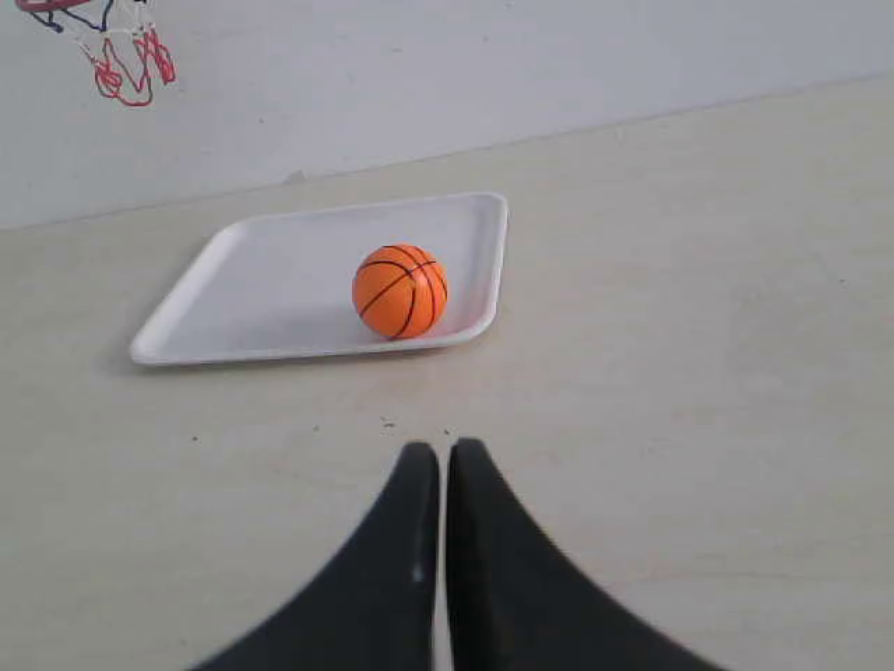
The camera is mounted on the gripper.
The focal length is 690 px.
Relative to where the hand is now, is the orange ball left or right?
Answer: left
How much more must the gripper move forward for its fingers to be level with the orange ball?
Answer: 290 mm
